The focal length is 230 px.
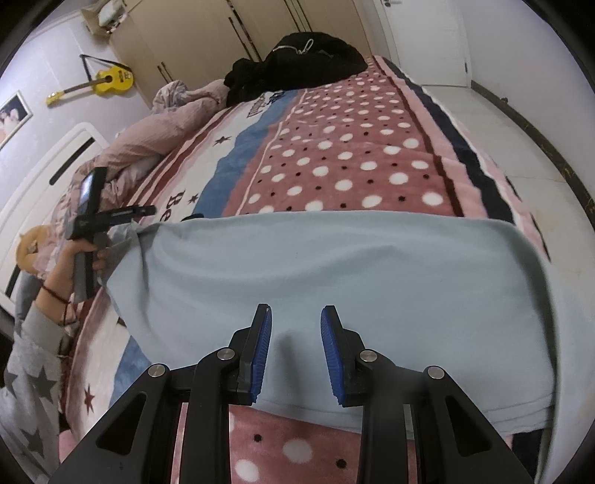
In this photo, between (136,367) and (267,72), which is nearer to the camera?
(136,367)

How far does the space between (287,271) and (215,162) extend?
36.3 cm

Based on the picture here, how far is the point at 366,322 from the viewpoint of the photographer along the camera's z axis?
0.134 metres

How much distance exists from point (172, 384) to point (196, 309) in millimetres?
143

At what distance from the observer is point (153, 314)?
211 millimetres

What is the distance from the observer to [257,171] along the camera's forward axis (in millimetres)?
333

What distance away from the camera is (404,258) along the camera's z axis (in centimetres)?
14.9

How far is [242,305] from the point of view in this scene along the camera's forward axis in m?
0.181

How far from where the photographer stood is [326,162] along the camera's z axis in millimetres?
275

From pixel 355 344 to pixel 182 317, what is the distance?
0.569 feet

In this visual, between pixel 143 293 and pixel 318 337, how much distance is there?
0.731ft

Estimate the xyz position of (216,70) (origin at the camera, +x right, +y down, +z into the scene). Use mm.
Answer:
(-627, -1519, 1380)

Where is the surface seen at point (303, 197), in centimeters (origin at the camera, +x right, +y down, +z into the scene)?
(1.2, -6.1, 24.9)

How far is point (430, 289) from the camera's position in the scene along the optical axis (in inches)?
5.06

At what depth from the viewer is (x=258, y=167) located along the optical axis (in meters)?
0.338

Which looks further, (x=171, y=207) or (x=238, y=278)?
(x=171, y=207)

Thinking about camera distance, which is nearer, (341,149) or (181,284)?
(181,284)

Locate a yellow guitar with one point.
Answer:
[100, 80]
